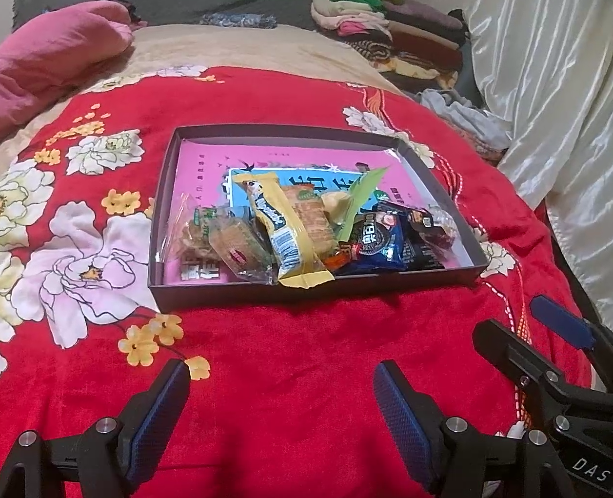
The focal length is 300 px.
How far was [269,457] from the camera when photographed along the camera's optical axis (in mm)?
150

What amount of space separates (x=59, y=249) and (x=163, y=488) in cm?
23.0

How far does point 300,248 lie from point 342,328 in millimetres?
70

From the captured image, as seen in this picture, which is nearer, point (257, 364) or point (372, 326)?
point (257, 364)

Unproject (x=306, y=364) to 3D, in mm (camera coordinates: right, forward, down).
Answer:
(1, 195, 78)

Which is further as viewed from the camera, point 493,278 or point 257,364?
point 493,278

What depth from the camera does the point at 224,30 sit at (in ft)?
3.668

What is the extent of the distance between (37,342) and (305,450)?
0.212 metres

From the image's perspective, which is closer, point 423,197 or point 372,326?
point 372,326

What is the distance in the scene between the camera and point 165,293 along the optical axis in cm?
18.0

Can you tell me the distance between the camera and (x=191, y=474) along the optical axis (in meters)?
0.131

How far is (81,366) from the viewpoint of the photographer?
14.4cm

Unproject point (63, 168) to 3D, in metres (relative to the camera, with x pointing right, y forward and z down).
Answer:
(-0.275, 0.255, -0.104)

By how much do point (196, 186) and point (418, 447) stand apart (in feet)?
0.943

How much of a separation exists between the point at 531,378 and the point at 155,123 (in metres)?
0.467

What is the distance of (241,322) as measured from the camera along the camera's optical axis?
0.645 feet

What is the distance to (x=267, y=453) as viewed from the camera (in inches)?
5.93

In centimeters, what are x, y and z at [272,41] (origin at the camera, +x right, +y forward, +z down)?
(-11.4, 99.1, -83.4)

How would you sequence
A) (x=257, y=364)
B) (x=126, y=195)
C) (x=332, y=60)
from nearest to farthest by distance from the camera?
(x=257, y=364)
(x=126, y=195)
(x=332, y=60)

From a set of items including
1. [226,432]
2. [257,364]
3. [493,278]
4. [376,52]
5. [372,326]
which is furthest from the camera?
[376,52]

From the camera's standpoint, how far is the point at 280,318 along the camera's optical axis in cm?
20.5

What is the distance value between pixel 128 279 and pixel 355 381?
19.0 cm

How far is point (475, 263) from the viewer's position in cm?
27.9
